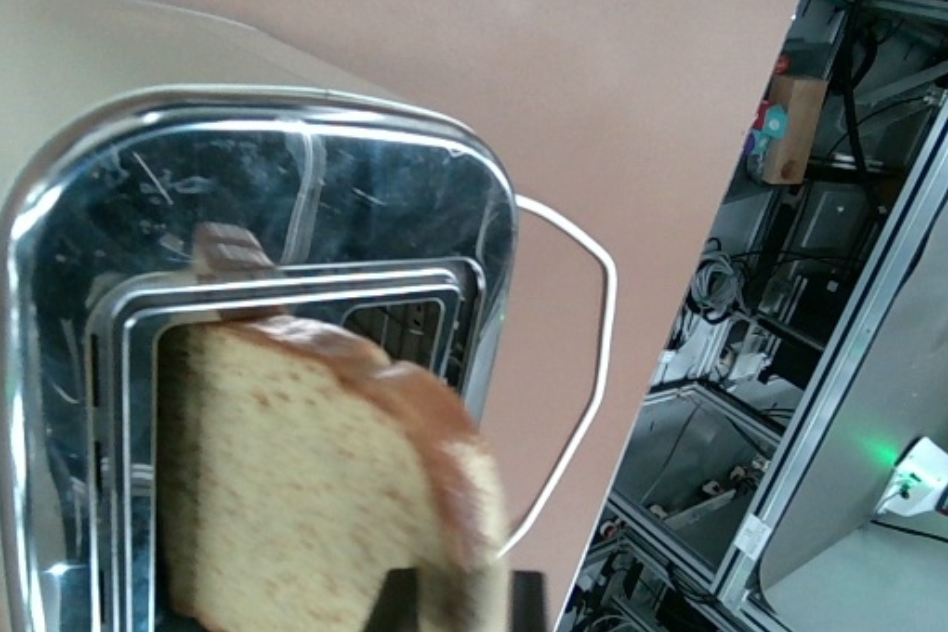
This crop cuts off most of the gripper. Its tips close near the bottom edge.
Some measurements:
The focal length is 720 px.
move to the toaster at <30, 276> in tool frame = left by 0.10 metres / up by 0.08 metres / forward by 0.00 metres
